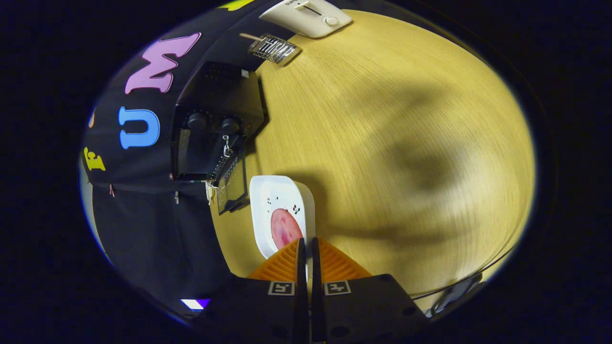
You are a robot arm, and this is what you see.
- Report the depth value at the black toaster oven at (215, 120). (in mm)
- 218 mm.
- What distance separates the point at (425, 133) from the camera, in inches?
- 5.1 in.
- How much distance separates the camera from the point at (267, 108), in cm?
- 28.0 cm.
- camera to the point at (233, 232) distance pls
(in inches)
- 18.3 in.
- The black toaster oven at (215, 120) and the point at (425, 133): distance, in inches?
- 12.3 in.
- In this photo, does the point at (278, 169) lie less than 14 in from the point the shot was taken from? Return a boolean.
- True
